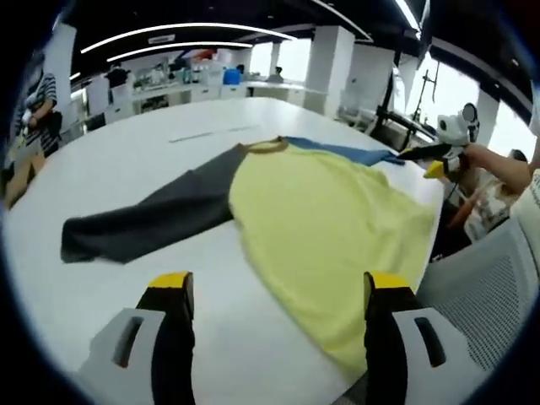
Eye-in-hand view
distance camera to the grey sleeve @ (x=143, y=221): 0.185 meters
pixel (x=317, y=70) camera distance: 3.480 meters
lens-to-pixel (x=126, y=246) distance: 0.155 meters
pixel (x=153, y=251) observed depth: 0.166 meters
